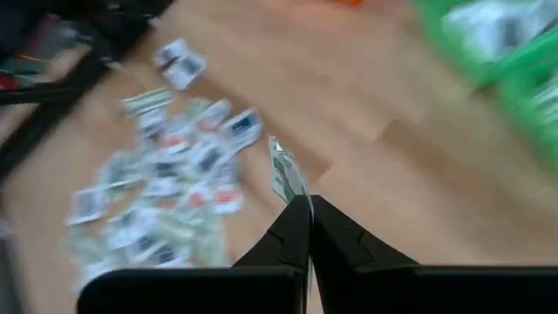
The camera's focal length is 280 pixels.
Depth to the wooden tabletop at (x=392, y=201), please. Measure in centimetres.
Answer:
The depth is 26.5 cm.
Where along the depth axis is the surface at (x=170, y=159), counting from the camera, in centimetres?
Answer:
It's about 37.6 cm away.
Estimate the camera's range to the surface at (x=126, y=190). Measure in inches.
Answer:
15.2 in or so.
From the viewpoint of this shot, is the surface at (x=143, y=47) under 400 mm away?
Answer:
no
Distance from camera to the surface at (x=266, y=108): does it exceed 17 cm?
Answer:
yes
